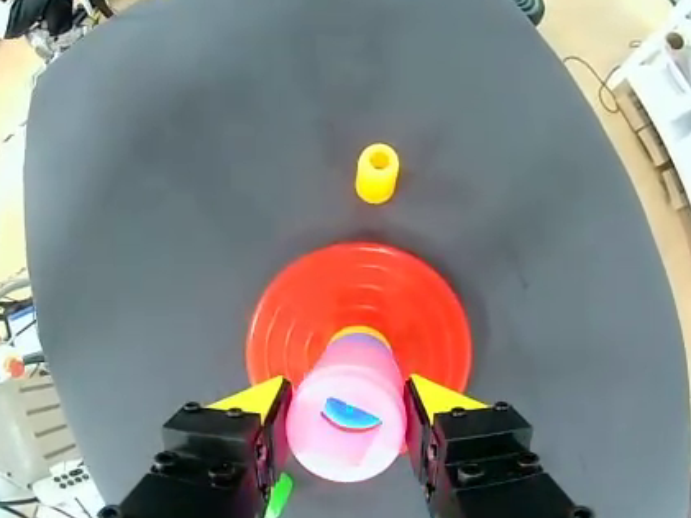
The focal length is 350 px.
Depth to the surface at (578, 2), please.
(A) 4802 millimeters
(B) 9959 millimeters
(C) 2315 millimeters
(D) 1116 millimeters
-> D
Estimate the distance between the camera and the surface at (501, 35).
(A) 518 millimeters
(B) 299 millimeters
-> B
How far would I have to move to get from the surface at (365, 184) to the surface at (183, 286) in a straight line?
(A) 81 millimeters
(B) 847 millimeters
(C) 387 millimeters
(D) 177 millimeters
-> D
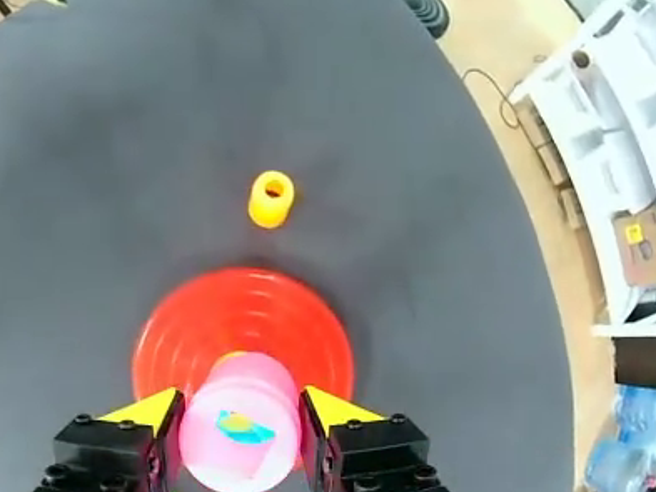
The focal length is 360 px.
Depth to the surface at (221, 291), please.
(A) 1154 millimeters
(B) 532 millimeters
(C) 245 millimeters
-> C
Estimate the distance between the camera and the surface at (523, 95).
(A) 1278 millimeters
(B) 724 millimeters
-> A
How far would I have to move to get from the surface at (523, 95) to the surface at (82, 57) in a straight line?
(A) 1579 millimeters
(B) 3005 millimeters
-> A
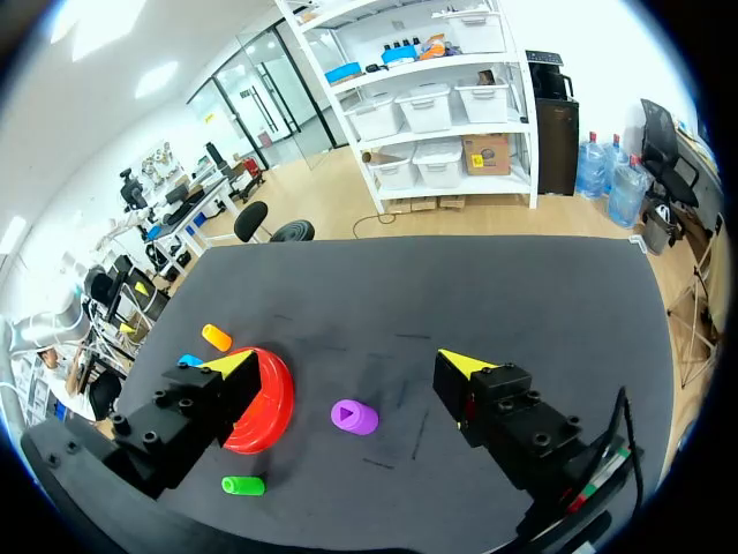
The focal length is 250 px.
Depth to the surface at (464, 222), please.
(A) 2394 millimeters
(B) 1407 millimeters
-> B
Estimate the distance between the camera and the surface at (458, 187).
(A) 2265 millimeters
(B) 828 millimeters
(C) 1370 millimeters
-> C
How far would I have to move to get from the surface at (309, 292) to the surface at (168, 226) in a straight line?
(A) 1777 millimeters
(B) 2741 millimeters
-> A
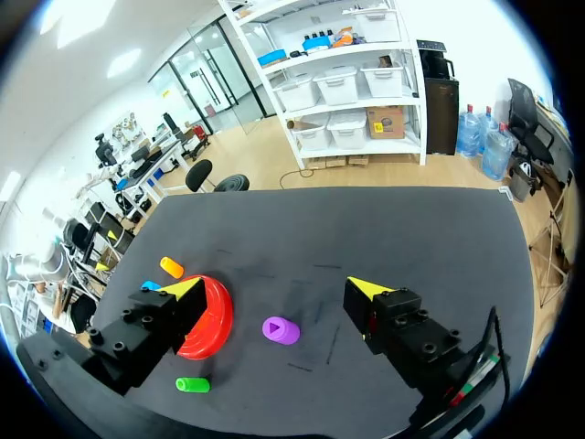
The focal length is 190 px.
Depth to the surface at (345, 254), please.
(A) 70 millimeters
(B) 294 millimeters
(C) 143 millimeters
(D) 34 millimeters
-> B
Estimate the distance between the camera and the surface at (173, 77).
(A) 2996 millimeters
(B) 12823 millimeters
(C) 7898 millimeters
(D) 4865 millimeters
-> A
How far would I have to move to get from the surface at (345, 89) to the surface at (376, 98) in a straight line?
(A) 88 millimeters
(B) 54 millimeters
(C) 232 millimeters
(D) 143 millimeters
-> C
